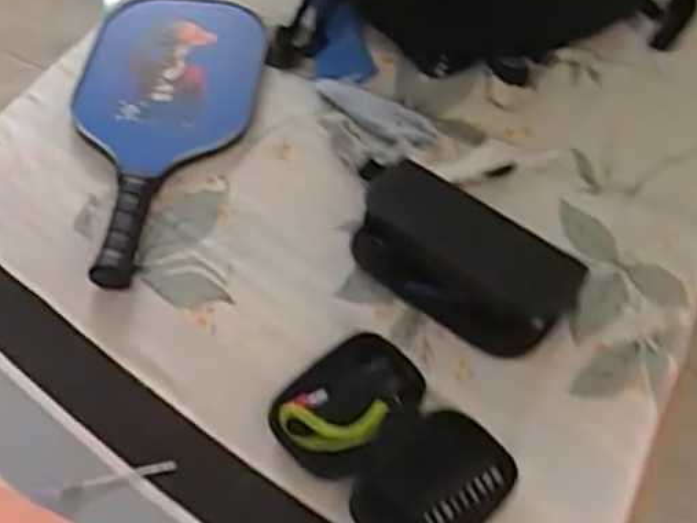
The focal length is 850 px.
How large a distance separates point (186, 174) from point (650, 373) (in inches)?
18.72

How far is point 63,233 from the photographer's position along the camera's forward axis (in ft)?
2.702

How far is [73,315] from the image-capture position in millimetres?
769

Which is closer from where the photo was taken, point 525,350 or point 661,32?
point 525,350

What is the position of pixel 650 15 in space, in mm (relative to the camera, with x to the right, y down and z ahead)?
(355, -289, 988)

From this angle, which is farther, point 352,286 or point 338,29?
point 338,29

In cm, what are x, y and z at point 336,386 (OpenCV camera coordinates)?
(-1.1, 10.1, 72.4)

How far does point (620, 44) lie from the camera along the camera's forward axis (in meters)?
0.984

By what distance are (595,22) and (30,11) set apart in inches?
44.69

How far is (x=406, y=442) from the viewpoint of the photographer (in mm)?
704

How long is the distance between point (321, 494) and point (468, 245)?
0.240m

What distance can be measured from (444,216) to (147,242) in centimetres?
28.4

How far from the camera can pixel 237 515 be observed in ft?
2.237

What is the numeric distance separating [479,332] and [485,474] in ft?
0.411

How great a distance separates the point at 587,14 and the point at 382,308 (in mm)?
463

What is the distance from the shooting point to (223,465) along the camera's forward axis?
0.700 metres

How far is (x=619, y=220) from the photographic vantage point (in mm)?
856

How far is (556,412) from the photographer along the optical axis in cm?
73.6

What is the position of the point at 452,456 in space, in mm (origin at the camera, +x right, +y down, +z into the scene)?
(81, 150, 698)

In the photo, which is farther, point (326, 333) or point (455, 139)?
point (455, 139)

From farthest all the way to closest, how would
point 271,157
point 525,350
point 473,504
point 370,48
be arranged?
point 370,48 > point 271,157 > point 525,350 > point 473,504

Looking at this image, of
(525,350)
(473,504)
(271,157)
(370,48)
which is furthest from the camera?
(370,48)

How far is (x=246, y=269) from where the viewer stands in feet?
2.633
